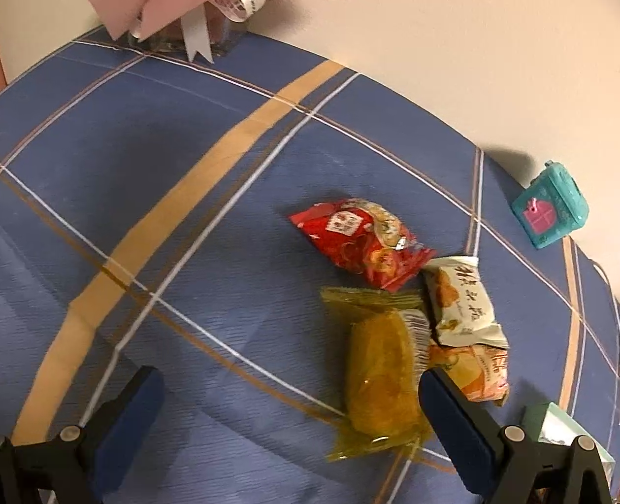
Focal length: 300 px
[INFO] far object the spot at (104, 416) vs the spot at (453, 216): The spot at (453, 216).
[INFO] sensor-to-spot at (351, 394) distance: 6 inches.
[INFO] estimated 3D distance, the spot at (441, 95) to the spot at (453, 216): 8 inches.
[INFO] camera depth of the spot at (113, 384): 5 inches.
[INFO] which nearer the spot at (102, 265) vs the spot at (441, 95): The spot at (102, 265).
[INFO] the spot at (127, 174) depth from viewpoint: 8 inches.
